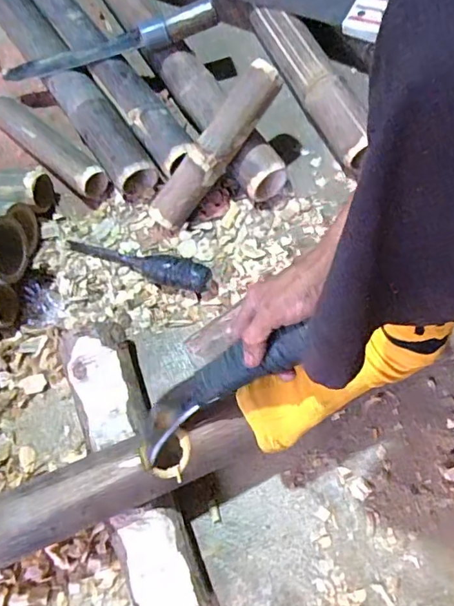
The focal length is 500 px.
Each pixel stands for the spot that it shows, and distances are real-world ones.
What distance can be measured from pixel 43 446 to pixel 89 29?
57.5cm

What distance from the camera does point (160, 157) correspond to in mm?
635

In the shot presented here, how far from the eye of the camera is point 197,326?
0.603m

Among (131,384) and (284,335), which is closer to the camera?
(284,335)

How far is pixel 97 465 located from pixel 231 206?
0.358 meters

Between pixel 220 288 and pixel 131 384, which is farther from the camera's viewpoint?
pixel 220 288

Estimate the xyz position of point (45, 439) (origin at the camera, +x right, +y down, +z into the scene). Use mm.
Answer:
(-209, 157, 576)

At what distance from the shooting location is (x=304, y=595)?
1.626 ft

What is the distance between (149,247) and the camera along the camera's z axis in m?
0.641

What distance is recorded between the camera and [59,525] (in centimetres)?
44.2

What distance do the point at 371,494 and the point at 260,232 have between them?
0.331 metres

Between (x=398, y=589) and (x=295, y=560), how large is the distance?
10.2 centimetres

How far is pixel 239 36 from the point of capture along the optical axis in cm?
75.7

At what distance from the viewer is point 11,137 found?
2.351 ft

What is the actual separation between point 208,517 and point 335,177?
0.442 m

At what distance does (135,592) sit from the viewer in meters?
0.462

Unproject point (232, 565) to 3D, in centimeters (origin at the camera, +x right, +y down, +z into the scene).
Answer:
(0.6, 26.8, 51.2)

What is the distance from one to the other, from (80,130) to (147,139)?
100 mm

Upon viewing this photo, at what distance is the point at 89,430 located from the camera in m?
0.513

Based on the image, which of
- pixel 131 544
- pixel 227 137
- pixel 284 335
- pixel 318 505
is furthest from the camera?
pixel 227 137

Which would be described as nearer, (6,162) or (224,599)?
(224,599)

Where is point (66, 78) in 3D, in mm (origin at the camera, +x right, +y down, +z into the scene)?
(-223, -313, 687)

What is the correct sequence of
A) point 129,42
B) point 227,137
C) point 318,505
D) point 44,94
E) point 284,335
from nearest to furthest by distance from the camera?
point 284,335 < point 318,505 < point 227,137 < point 129,42 < point 44,94
